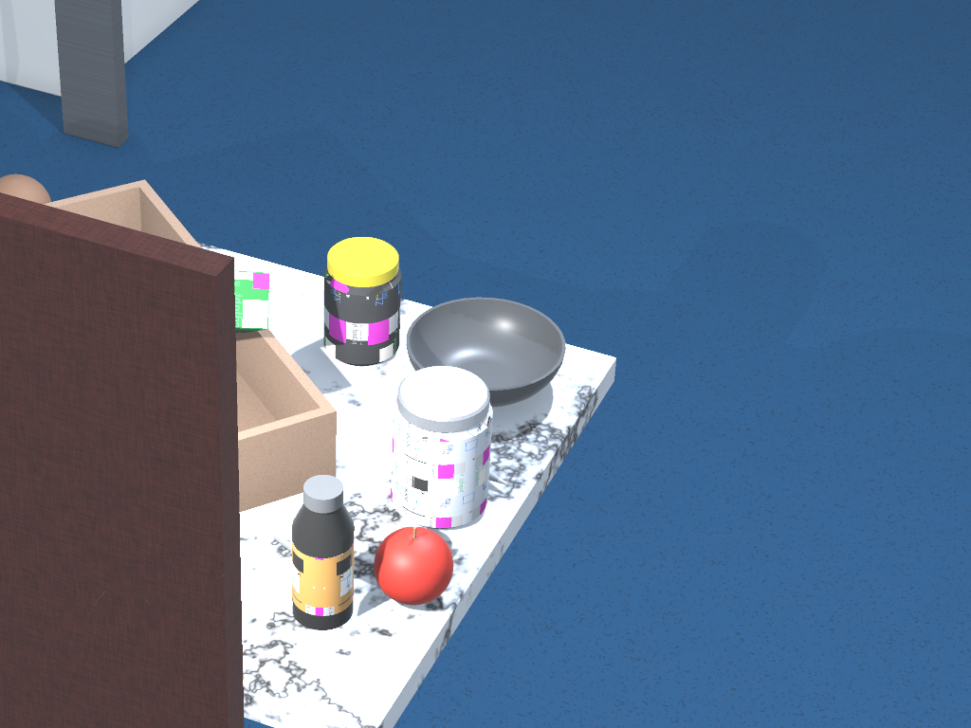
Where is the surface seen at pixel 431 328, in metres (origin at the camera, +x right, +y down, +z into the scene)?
(-0.048, -0.032, 2.065)

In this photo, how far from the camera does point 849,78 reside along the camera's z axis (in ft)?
13.953

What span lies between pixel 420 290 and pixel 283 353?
168.4cm

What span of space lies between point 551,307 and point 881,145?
807 mm

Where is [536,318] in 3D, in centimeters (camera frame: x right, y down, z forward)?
(4.6, -4.1, 206.9)

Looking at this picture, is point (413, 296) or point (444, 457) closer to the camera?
point (444, 457)

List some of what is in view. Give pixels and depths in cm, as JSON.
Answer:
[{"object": "bowl", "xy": [490, 345], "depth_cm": 208.1}]

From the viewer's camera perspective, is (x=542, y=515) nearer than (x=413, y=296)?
Yes

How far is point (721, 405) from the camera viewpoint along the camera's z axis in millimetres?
3416

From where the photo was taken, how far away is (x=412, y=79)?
13.693ft

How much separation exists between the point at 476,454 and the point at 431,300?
1770 mm

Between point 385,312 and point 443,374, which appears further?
point 385,312

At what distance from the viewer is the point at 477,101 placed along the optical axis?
162.10 inches

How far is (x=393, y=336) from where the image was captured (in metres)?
2.055

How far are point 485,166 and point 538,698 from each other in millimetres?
1290

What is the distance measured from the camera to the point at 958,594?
3095mm

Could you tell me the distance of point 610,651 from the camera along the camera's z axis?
297.3cm

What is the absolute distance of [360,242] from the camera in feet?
6.697
